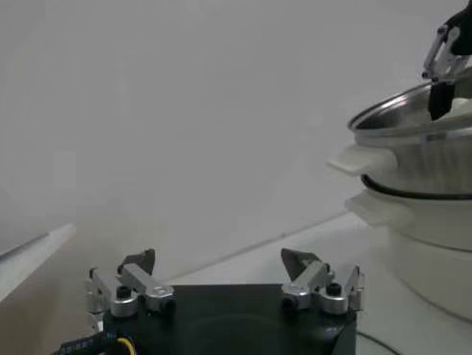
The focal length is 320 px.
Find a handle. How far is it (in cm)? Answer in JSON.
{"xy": [360, 160], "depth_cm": 32.4}
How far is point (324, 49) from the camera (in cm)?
61.8
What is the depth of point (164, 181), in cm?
67.0
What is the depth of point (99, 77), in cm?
63.2
